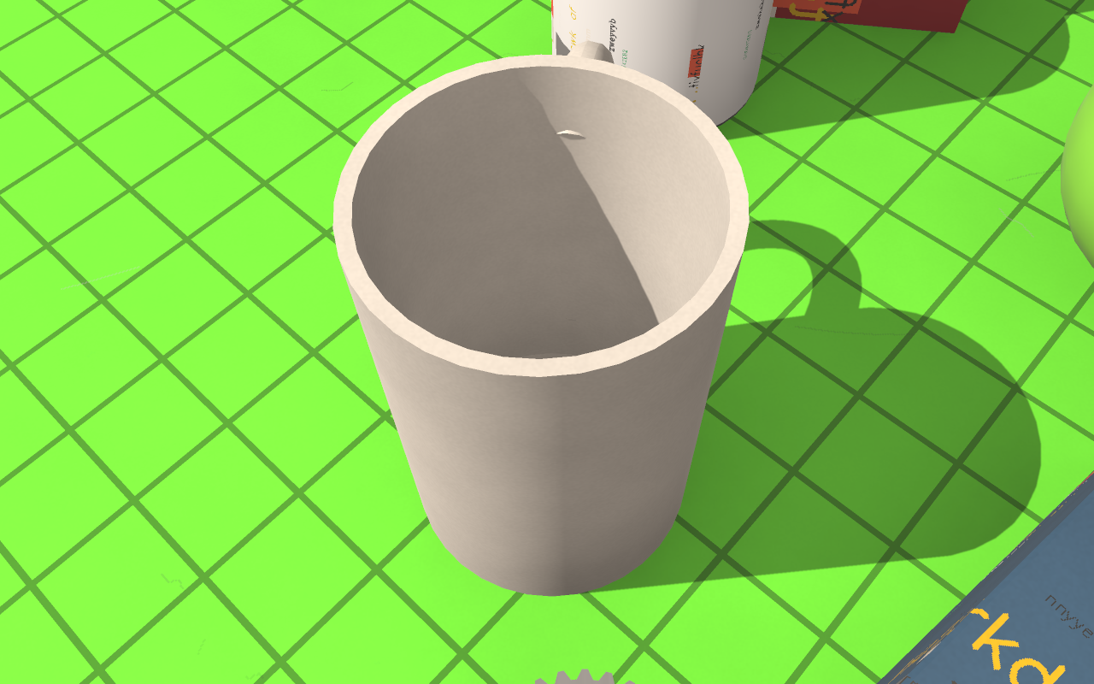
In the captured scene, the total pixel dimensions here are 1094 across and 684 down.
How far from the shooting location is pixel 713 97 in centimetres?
28.5

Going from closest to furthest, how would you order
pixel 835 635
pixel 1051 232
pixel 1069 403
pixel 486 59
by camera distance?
1. pixel 835 635
2. pixel 1069 403
3. pixel 1051 232
4. pixel 486 59

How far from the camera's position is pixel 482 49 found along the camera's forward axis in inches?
12.78

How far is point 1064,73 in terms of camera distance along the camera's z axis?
0.312 m

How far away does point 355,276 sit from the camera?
14.8cm

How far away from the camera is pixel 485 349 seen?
0.803 feet

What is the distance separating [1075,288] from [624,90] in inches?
6.57

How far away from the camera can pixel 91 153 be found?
0.303 m

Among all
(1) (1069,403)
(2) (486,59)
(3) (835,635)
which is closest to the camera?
(3) (835,635)

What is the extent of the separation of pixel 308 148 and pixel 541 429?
18.3 centimetres

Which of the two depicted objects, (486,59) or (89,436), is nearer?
(89,436)

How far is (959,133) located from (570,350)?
14.6 cm

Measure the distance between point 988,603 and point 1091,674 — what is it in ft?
0.048

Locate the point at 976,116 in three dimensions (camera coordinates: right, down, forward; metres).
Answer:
(0.135, -0.071, 0.303)

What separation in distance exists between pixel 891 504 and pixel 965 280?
2.93 inches

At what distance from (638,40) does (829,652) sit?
164 millimetres

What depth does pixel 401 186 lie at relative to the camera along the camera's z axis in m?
0.177

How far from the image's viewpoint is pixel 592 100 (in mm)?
177

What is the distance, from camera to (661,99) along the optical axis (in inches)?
6.59

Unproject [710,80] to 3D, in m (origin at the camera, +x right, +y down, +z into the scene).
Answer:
(0.047, -0.075, 0.278)

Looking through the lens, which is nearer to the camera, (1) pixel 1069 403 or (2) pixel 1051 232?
(1) pixel 1069 403

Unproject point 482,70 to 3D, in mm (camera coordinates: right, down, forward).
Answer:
(-12, -48, 172)
